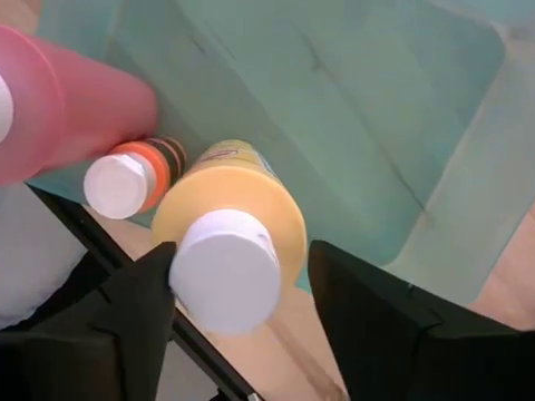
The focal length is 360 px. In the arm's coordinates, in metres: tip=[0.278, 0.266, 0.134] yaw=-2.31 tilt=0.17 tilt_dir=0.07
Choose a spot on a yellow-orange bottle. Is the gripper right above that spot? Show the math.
Yellow-orange bottle: pixel (235, 201)
Spot straight below the gripper: (251, 261)
Error right in the picture ≈ -0.005 m
Error up in the picture ≈ 0.019 m
Picture right, in the arm's axes = (cos(yaw), sin(yaw)) = (cos(-2.31), sin(-2.31)) = (-0.674, -0.739)
Picture up, in the arm's axes = (-sin(yaw), cos(yaw)) = (0.739, -0.674)
Move = error right * picture right + error up * picture up = -0.005 * (-0.674, -0.739) + 0.019 * (0.739, -0.674) = (0.017, -0.009) m
Target = tip + move = (0.278, 0.266) + (0.017, -0.009) = (0.295, 0.257) m
Length of the move = sqrt(0.017^2 + (-0.009)^2) = 0.019 m
Lined up (within 0.02 m)? 0.019 < 0.02, so yes
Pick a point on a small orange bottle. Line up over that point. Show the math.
Small orange bottle: pixel (135, 173)
Spot straight below the gripper: (251, 261)
Error right in the picture ≈ -0.048 m
Error up in the picture ≈ 0.018 m
Picture right, in the arm's axes = (cos(yaw), sin(yaw)) = (cos(-2.31), sin(-2.31)) = (-0.674, -0.739)
Picture up, in the arm's axes = (-sin(yaw), cos(yaw)) = (0.739, -0.674)
Move = error right * picture right + error up * picture up = -0.048 * (-0.674, -0.739) + 0.018 * (0.739, -0.674) = (0.046, 0.023) m
Target = tip + move = (0.278, 0.266) + (0.046, 0.023) = (0.324, 0.289) m
Length of the move = sqrt(0.046^2 + 0.023^2) = 0.051 m
Lined up to begin with (within 0.02 m)? 0.051 >= 0.02, so no
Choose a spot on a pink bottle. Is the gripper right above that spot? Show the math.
Pink bottle: pixel (51, 106)
Spot straight below the gripper: (251, 261)
Error right in the picture ≈ -0.061 m
Error up in the picture ≈ 0.045 m
Picture right, in the arm's axes = (cos(yaw), sin(yaw)) = (cos(-2.31), sin(-2.31)) = (-0.674, -0.739)
Picture up, in the arm's axes = (-sin(yaw), cos(yaw)) = (0.739, -0.674)
Move = error right * picture right + error up * picture up = -0.061 * (-0.674, -0.739) + 0.045 * (0.739, -0.674) = (0.074, 0.015) m
Target = tip + move = (0.278, 0.266) + (0.074, 0.015) = (0.352, 0.281) m
Length of the move = sqrt(0.074^2 + 0.015^2) = 0.076 m
Lined up (within 0.02 m)? 0.076 >= 0.02, so no
